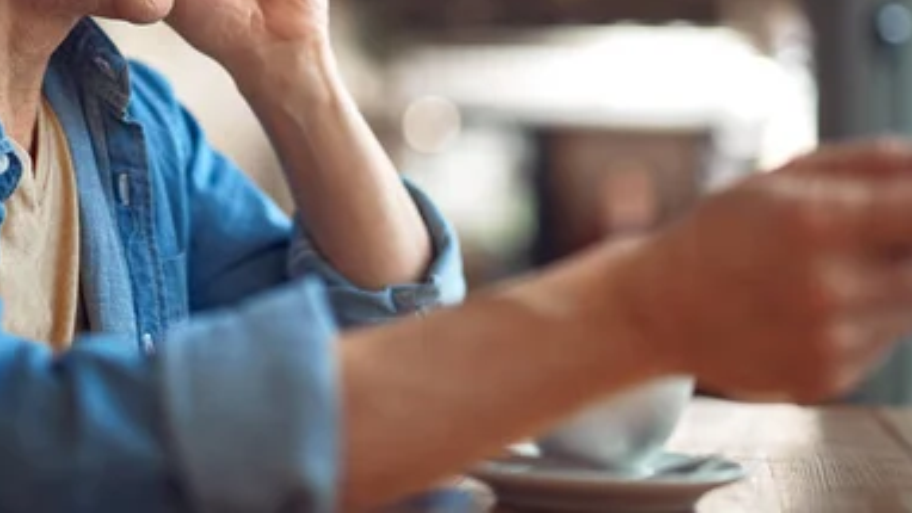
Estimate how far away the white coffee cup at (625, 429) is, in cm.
95.9
